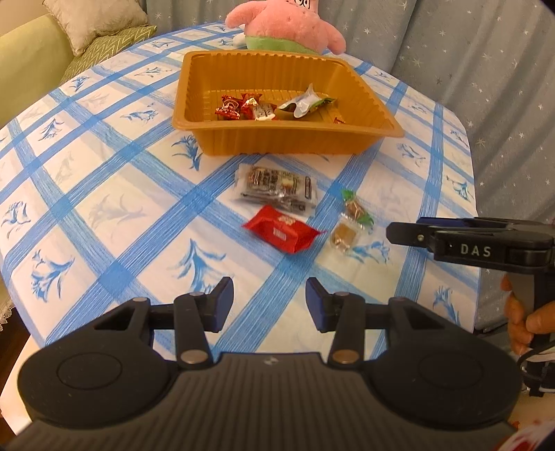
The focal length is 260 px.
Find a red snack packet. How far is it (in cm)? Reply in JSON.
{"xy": [282, 230], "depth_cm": 22.2}
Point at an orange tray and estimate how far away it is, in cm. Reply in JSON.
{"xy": [280, 75], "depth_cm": 38.5}
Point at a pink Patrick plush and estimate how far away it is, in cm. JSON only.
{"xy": [288, 25], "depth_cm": 37.5}
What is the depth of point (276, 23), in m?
0.375
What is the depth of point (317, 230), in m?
0.261
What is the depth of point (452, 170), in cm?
37.5
